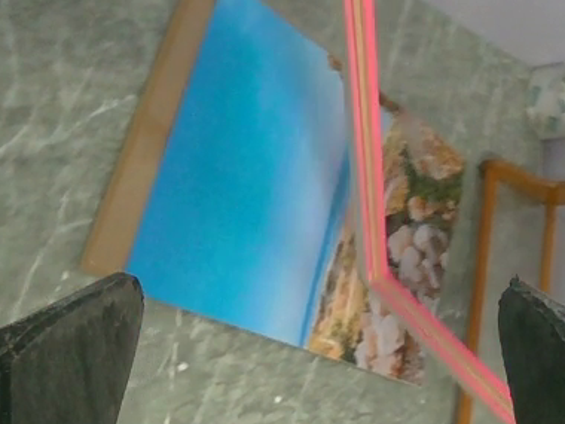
Q1. For the spot at (x=76, y=374) and the spot at (x=280, y=134), which is farther from the camera?
A. the spot at (x=76, y=374)
B. the spot at (x=280, y=134)
A1. B

Q2. Which one is more in the foreground, the spot at (x=24, y=359) or the spot at (x=326, y=384)?
A. the spot at (x=24, y=359)
B. the spot at (x=326, y=384)
A2. A

Q3. Tell me the distance between the camera and the spot at (x=263, y=384).
A. 61.3 centimetres
B. 122.6 centimetres
A3. A

Q4. what is distance of the spot at (x=219, y=116) to the camera
A. 10.6 centimetres
B. 33.4 centimetres
C. 18.8 centimetres
D. 59.1 centimetres
A4. D

